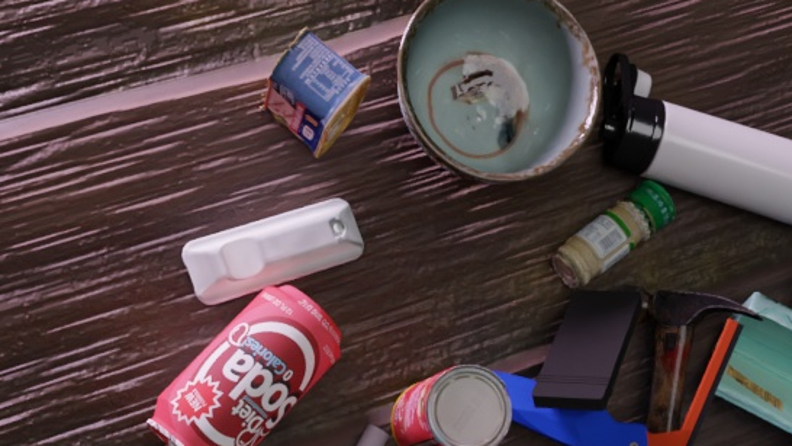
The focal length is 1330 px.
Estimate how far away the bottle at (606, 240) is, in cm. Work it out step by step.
Edge pixels: (558, 276), (668, 192)
True size ≈ 11.5 cm
Apparent size = √((668 - 558)² + (276 - 192)²) = 138 px
Distance from the camera = focal length · true size / apparent size = 1330 · 11.5 / 138 = 110.8 cm
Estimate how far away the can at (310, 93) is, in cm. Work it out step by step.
Edge pixels: (340, 55), (284, 127)
True size ≈ 6.8 cm
Apparent size = √((340 - 284)² + (127 - 55)²) = 91 px
Distance from the camera = focal length · true size / apparent size = 1330 · 6.8 / 91 = 99.4 cm
